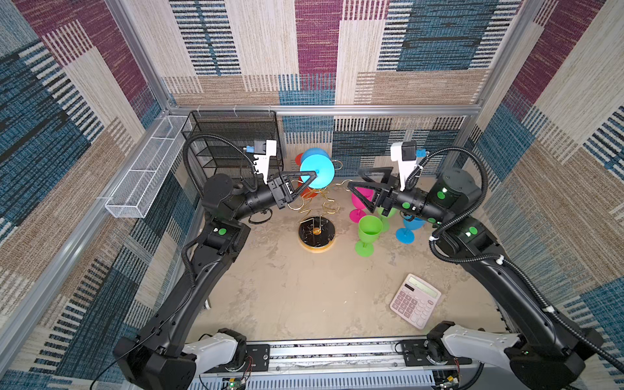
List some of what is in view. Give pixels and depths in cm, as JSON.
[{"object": "pink calculator", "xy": [414, 293], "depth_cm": 84.5}]
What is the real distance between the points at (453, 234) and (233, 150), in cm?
95.5
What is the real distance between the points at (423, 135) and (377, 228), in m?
0.511
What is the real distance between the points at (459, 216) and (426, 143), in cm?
79.1
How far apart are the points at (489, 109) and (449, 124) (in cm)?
14.9
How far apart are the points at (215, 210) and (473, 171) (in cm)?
103.8
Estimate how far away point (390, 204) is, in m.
0.492
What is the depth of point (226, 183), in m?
0.452
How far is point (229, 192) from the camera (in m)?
0.443
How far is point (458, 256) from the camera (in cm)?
46.7
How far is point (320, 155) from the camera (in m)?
0.530
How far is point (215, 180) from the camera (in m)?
0.454
